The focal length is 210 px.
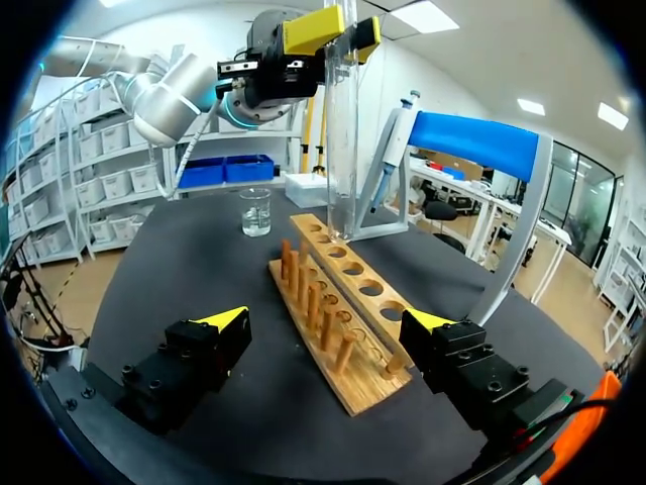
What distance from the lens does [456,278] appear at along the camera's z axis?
13.16 inches

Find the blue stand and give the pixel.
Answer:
[469,141]

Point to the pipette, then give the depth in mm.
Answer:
[389,152], 315 mm

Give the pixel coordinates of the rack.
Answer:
(353, 274)

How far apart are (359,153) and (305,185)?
2.396 meters

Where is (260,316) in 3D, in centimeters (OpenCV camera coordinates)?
(-8.2, 9.9, 24.0)

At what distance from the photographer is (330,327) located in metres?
0.173

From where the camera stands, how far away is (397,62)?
222.1cm

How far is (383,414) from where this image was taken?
0.139 meters

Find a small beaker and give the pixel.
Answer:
(254,212)

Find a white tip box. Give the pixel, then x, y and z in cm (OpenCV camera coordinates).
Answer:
(308, 186), at (-5.0, -13.0, 54.7)

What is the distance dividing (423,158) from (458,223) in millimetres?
1420

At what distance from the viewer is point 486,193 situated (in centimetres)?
139.4

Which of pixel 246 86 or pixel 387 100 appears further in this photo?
pixel 387 100

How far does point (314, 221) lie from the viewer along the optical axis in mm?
286

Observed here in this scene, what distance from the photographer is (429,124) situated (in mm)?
281

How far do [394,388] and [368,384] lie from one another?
2.4cm

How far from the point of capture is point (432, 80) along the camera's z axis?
258.3 centimetres

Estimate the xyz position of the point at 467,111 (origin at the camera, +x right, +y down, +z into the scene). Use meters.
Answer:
(3.026, -2.680, 3.259)

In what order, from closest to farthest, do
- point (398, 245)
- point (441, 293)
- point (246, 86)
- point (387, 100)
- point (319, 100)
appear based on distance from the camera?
point (246, 86) < point (441, 293) < point (398, 245) < point (319, 100) < point (387, 100)

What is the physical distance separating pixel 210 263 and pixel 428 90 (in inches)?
153.34

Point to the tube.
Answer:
(342,132)

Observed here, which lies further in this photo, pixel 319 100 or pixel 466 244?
pixel 319 100
